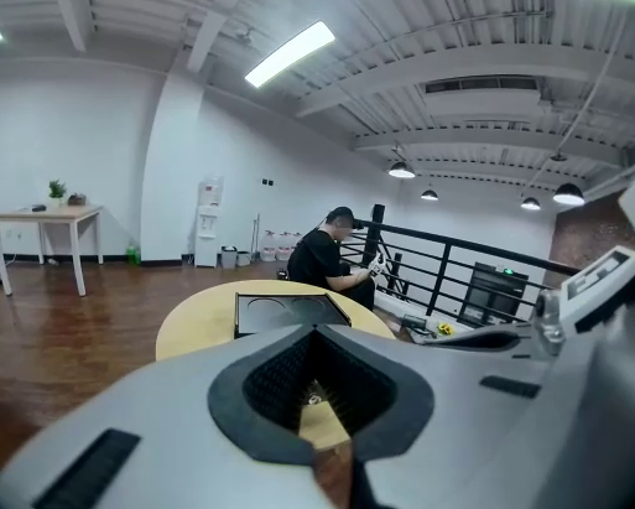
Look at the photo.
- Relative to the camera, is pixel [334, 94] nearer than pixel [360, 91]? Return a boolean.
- False
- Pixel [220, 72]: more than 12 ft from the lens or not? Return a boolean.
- False
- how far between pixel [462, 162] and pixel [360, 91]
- 12.0 ft.
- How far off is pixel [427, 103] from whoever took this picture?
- 5.5 ft.
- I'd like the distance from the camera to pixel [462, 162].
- 12.1 ft.
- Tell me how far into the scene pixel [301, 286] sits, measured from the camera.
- 2.4 ft.
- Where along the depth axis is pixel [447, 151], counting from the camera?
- 11.3 ft.
